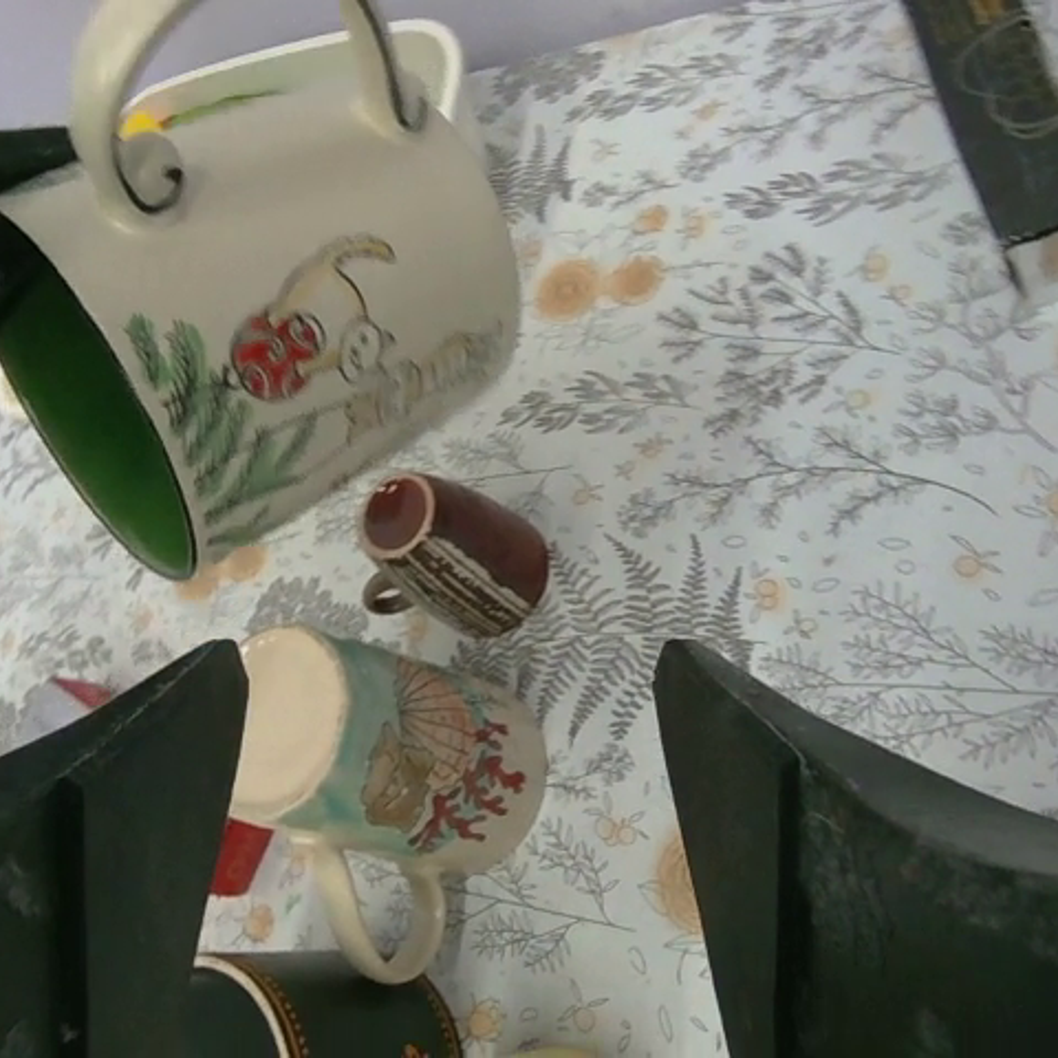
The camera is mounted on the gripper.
less depth (the handle @ x=137, y=175 vs the dark box) ... the handle
grip width for the brown cup @ x=455, y=549 ... 2.5 in
Distance (the brown cup @ x=455, y=549, the dark box @ x=1045, y=192) ... 10.7 in
